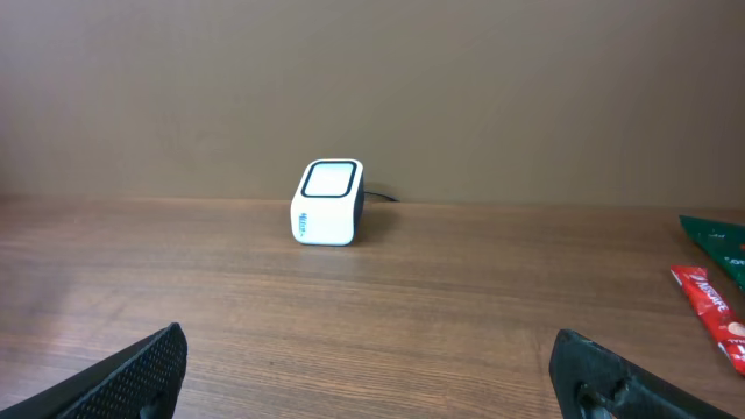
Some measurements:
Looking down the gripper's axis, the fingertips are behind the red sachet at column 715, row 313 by 20cm.
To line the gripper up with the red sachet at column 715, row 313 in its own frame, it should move 32cm to the right and 16cm down.
